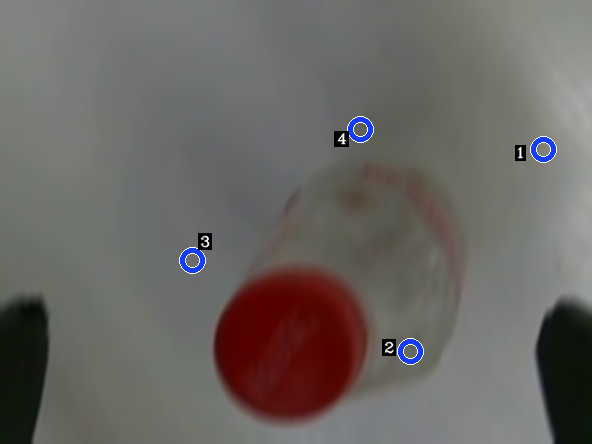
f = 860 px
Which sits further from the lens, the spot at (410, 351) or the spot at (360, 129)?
spot at (360, 129)

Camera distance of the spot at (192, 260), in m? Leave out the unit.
0.339

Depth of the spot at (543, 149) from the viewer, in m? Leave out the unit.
0.302

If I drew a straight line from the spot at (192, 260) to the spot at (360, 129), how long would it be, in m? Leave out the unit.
0.084

